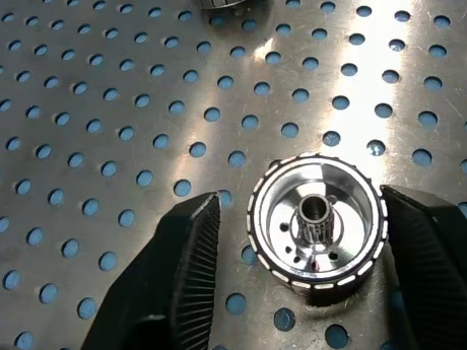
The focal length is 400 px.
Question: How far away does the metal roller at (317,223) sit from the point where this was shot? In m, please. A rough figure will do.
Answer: 0.09 meters.

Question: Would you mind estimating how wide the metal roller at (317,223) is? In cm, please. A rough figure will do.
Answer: 4 centimeters.

